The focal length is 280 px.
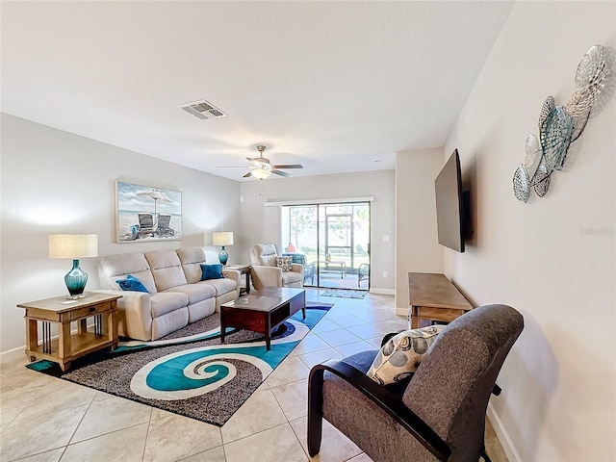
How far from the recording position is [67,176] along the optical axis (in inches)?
131

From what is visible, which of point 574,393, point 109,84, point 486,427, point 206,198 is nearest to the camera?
point 574,393

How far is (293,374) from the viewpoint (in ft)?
8.04

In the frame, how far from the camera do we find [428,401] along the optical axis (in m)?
1.08

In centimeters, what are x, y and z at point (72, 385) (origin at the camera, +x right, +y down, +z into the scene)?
(-197, 129, 230)

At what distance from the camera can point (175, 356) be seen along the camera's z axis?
279cm

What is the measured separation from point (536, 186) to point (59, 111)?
12.9 ft

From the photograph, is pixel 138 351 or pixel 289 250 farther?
pixel 289 250

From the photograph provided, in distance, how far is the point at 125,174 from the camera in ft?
13.2

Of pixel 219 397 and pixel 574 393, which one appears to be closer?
pixel 574 393

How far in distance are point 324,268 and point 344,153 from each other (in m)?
2.87

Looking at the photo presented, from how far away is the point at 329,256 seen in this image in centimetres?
628

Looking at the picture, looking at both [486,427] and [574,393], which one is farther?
[486,427]

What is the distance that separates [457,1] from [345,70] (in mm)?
802

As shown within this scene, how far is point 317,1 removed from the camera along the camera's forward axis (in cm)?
144

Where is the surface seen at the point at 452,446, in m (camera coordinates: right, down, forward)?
(0.57, 0.84, 1.07)

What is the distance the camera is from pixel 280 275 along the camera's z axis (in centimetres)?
505

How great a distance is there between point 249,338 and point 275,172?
236cm

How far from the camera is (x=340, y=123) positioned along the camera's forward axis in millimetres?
3113

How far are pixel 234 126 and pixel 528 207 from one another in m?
2.82

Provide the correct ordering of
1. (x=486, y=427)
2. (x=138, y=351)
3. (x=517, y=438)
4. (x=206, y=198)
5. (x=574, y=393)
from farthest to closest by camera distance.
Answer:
1. (x=206, y=198)
2. (x=138, y=351)
3. (x=486, y=427)
4. (x=517, y=438)
5. (x=574, y=393)

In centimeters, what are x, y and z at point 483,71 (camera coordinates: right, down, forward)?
(130, -118, 203)

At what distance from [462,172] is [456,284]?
3.97ft
